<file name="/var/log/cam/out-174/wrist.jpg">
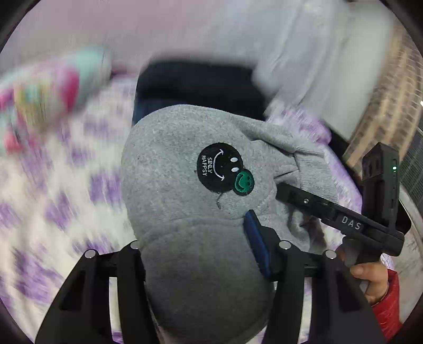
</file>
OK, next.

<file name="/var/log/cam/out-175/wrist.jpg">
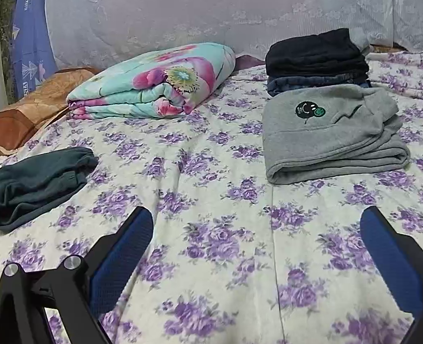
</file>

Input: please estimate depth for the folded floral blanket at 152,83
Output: About 0.569 m
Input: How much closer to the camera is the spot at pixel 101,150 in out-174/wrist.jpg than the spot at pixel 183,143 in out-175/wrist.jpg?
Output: 0.244 m
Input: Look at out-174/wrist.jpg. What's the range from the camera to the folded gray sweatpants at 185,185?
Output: About 0.096 m
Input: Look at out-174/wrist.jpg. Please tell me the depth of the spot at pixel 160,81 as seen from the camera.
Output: About 0.177 m
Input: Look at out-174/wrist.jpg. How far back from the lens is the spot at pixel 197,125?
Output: About 0.109 m
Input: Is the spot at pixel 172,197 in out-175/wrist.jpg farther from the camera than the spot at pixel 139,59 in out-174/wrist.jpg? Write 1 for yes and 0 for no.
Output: 0
